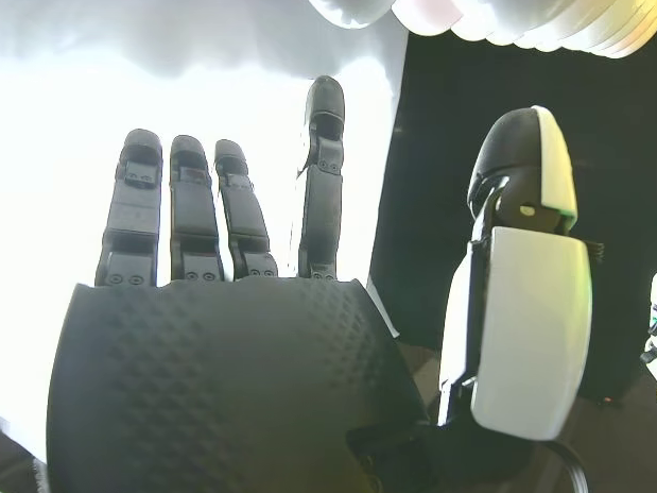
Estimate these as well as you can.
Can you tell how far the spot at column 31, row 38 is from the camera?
around 259 millimetres
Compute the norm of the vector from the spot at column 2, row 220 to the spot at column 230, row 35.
around 293 millimetres
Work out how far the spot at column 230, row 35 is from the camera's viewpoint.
around 376 millimetres
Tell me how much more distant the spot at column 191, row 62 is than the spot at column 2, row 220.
around 72 millimetres
